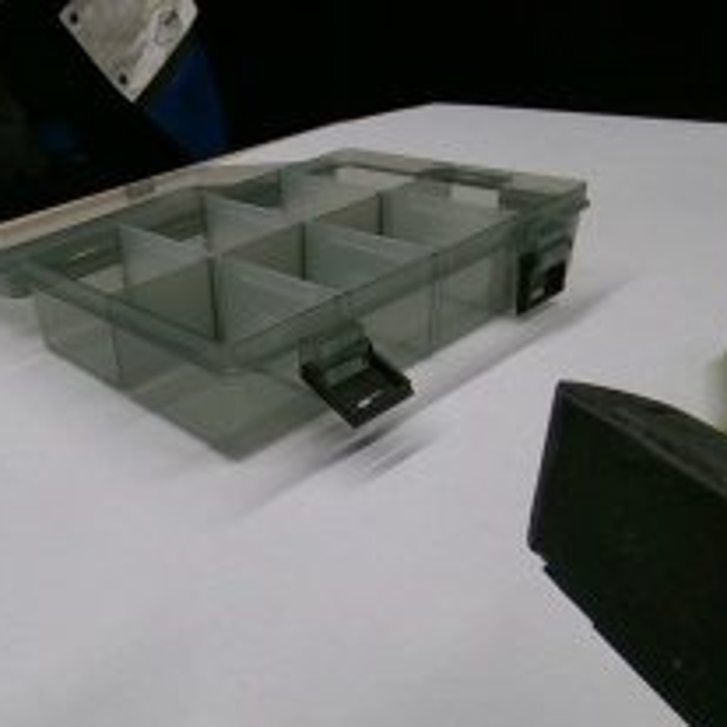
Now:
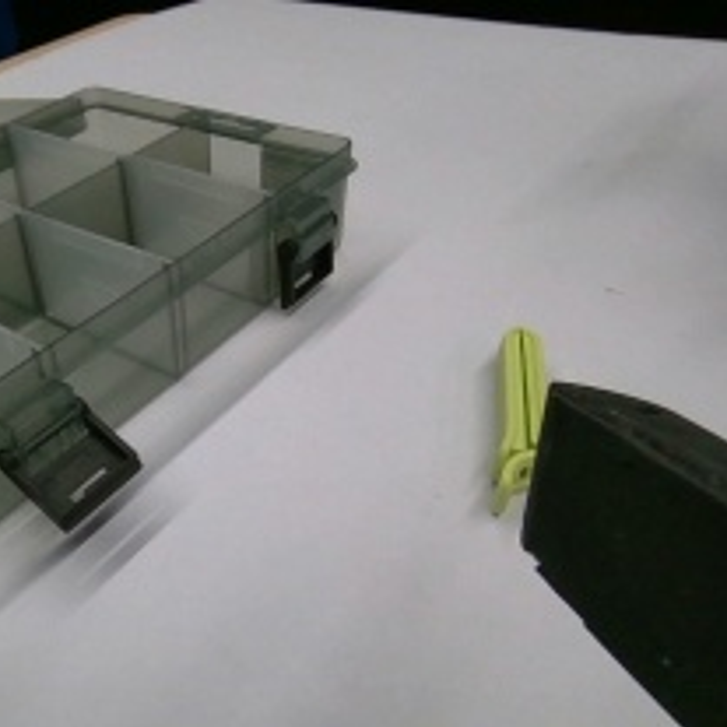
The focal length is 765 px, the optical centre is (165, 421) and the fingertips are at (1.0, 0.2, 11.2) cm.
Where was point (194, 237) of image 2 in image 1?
[454, 237]
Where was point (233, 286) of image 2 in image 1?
[471, 296]
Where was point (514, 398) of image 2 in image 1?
out of view
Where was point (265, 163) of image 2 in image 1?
[502, 205]
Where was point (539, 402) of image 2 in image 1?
out of view
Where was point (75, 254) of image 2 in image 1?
[347, 253]
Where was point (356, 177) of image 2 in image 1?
[586, 216]
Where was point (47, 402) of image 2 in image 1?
[341, 336]
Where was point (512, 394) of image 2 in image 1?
out of view
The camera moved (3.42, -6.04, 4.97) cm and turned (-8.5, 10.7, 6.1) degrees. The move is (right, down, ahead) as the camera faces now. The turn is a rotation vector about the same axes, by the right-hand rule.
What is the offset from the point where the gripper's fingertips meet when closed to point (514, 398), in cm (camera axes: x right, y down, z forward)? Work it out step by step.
In image 1: out of view, so can't triangulate
Estimated depth ≈ 20.1 cm
Right of the camera = (x − centre x) × depth / focal length = (514 − 165) × 20.1 / 765 = 9.2 cm
Down from the camera = (y − centre y) × depth / focal length = (398 − 421) × 20.1 / 765 = -0.6 cm
From the fingertips = (right, down, depth) − fingertips = (9.2, -0.6, 20.1) − (1.0, 0.2, 11.2) = (8.2, -0.8, 8.9) cm
Between the fingers? no
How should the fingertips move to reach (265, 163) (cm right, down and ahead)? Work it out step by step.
In image 1: (502, 205)
Lens distortion: small
Corrected for the turn = (502, 205) rotated by (8.5, -10.7, -6.1) degrees = (326, 66)
Shift in y = 66 − 163 = -97 px
Pixels from centre = 66 − 421 = -355 px
Depth = (focal length × move down − pixels from centre × move ahead) / shift = (765 × (-6.04) − (-355) × 4.97) / (-97) = (-4620.6 − (-1764.35)) / (-97) = -2856.25 / (-97) = 29.4 cm
Right of the camera = (x − centre x) × depth / focal length = (265 − 165) × 29.4 / 765 = 3.8 cm
Down from the camera = (y − centre y) × depth / focal length = (163 − 421) × 29.4 / 765 = -9.9 cm
From the fingertips = (right, down, depth) − fingertips = (3.8, -9.9, 29.4) − (1.0, 0.2, 11.2) = (2.8, -10.1, 18.2) cm
Between the fingers? no
